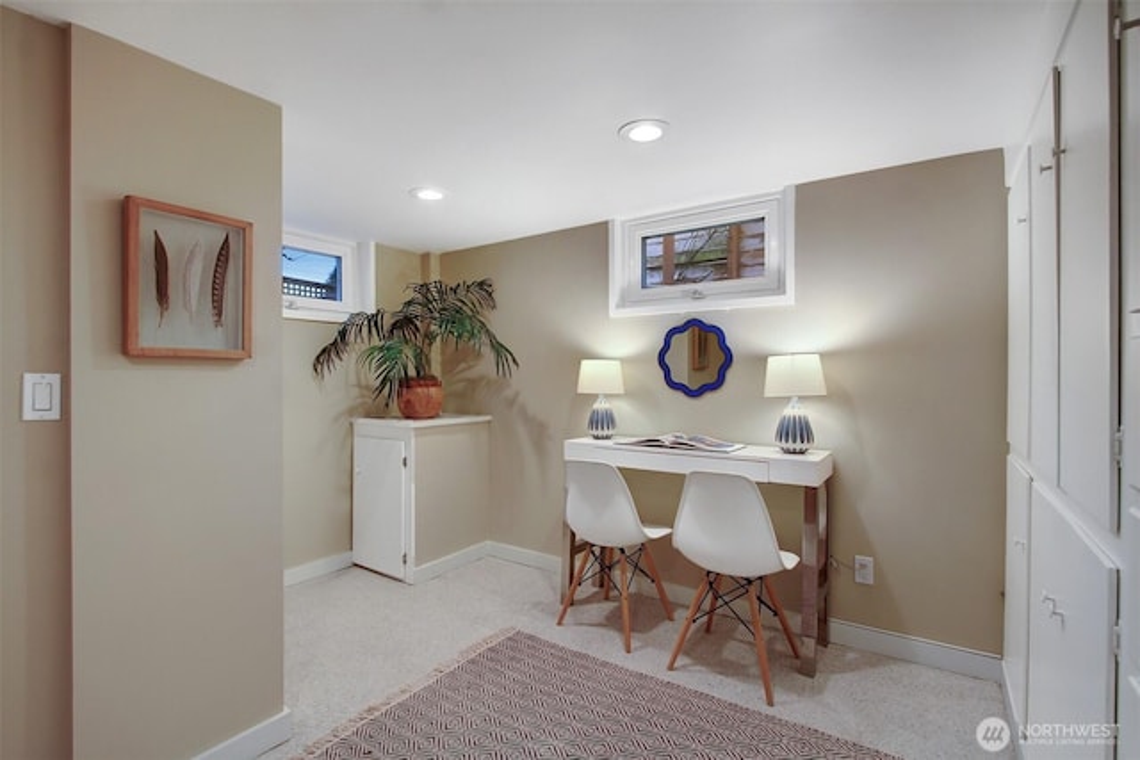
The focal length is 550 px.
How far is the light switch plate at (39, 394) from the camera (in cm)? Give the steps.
Edges: (41, 372), (41, 421)
Physical span ~ 12.7 cm
Apparent span = 421 - 372 = 49 px
Depth = focal length * physical span / apparent span = 550 * 12.7 / 49 = 142.6 cm
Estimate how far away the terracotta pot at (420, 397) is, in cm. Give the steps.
Edges: (396, 397), (443, 397)
Physical span ~ 30.6 cm
Apparent span = 443 - 396 = 47 px
Depth = focal length * physical span / apparent span = 550 * 30.6 / 47 = 358.1 cm
